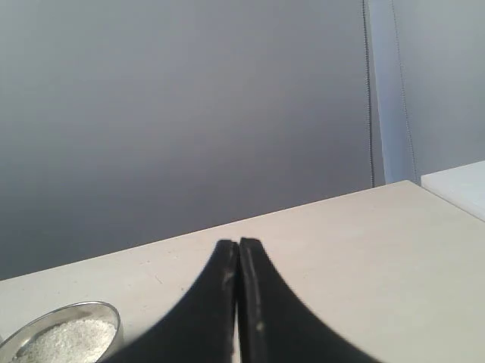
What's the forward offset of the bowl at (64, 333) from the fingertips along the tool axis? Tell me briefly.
To be level with the bowl at (64, 333), the gripper must still advance 243mm.
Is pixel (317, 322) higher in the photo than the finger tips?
No.
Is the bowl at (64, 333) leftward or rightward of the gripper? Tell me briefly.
The bowl at (64, 333) is positioned to the gripper's left.
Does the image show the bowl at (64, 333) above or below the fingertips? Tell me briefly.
In the image, the bowl at (64, 333) is below the fingertips.
